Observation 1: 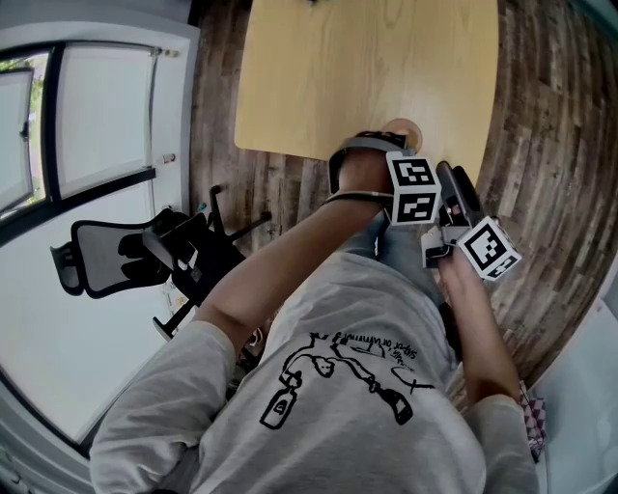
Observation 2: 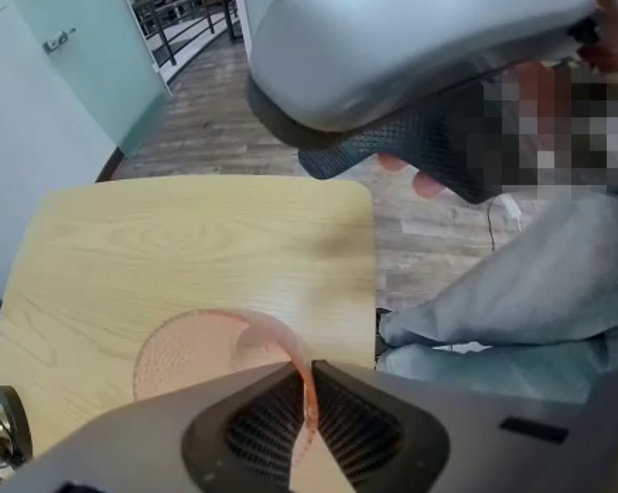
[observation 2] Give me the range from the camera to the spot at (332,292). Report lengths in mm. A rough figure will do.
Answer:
around 182 mm
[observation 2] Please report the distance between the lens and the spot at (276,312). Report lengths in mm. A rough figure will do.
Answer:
around 175 mm
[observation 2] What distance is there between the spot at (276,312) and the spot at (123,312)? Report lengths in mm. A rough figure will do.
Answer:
around 161 mm
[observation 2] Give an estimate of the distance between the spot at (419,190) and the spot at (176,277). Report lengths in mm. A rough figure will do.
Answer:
around 216 mm
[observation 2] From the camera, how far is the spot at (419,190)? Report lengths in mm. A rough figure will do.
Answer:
around 121 mm
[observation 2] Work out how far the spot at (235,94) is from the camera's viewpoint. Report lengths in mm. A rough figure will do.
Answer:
around 1629 mm
